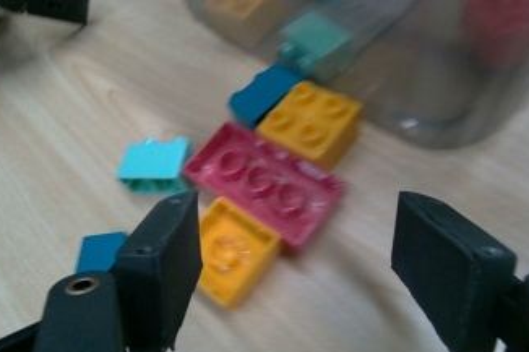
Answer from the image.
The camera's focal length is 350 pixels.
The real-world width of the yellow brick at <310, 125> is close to 3.5cm.
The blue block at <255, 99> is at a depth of 16.3cm.
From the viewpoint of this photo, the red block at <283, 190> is 14.1cm away.
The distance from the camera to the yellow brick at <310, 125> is 14.0cm.
